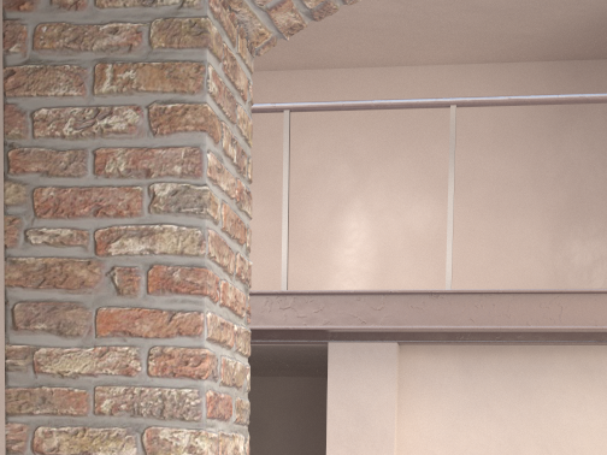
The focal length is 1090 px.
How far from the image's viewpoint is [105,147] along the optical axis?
2.29 meters

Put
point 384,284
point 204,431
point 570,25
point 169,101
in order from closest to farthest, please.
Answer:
1. point 204,431
2. point 169,101
3. point 570,25
4. point 384,284

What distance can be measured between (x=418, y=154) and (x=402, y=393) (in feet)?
8.57

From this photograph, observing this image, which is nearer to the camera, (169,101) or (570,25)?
(169,101)

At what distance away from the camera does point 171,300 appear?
7.24ft

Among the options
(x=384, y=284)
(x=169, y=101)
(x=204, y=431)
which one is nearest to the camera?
(x=204, y=431)

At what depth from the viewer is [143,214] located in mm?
2248

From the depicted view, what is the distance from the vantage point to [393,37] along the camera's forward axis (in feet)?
27.0

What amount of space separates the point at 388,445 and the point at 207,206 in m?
4.23

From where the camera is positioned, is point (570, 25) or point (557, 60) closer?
point (570, 25)

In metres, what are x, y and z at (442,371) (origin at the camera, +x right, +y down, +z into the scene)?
(0.81, 0.82, 6.43)

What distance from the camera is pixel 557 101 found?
5914 millimetres

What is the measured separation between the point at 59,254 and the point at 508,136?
21.6ft

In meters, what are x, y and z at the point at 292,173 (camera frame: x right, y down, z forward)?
(-0.08, -0.38, 8.73)

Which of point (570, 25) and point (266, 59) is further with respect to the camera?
point (266, 59)

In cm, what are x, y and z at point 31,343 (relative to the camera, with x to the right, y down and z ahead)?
(-55, 23, 223)

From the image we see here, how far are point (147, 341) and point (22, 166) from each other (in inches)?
16.7

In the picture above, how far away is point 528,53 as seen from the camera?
27.7 feet

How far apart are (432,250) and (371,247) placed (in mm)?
463

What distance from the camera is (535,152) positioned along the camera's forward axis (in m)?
8.45

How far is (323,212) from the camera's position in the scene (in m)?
8.63

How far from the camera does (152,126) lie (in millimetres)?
2275

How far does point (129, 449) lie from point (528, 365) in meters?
4.53
